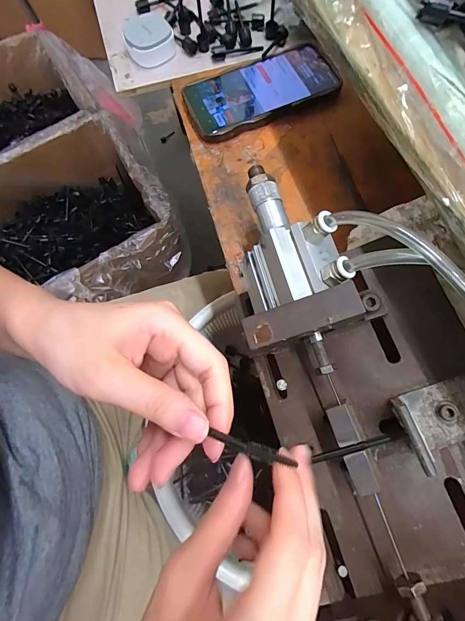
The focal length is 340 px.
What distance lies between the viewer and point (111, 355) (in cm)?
18.0

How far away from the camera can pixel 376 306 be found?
23.1 centimetres

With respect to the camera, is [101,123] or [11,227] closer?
[101,123]

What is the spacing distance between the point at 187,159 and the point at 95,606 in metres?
1.001

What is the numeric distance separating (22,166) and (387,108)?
0.752m

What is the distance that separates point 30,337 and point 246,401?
390mm

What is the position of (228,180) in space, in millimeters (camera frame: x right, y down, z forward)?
(-4, -136, 337)

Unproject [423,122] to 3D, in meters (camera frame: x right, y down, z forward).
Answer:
(0.109, -0.107, 0.179)

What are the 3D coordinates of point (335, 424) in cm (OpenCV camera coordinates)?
(6.5, 6.9, 22.7)

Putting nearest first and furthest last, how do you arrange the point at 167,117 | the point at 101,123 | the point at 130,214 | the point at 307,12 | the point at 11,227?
the point at 307,12
the point at 101,123
the point at 11,227
the point at 130,214
the point at 167,117

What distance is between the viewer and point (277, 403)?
272 mm

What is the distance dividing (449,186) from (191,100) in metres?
0.285

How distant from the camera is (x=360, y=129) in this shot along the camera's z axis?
1.083 feet

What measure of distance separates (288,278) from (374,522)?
6.48 inches

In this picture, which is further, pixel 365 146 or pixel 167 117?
pixel 167 117

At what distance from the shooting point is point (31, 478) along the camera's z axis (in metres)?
0.314

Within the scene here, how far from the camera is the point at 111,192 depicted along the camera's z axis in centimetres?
84.9

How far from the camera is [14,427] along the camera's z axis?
332mm

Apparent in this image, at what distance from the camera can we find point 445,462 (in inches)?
9.09

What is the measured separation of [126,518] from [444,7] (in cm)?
51.9

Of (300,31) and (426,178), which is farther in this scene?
(300,31)

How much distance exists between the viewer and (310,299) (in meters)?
0.202

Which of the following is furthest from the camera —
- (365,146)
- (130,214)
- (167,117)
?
(167,117)
